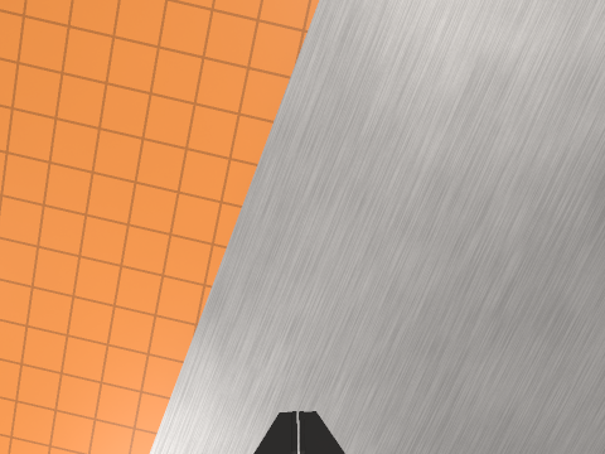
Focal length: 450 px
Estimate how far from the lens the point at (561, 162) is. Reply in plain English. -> That's 6.3 inches.
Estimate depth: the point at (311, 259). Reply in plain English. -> It's about 6.6 inches away.
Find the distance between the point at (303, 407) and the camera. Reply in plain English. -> 7.0 inches, roughly.
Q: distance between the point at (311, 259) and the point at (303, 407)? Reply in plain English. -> Just about 2.4 inches.
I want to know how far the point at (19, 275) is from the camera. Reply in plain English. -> It's 6.8 inches away.
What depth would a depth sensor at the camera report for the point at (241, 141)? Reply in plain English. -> 6.4 inches, roughly.
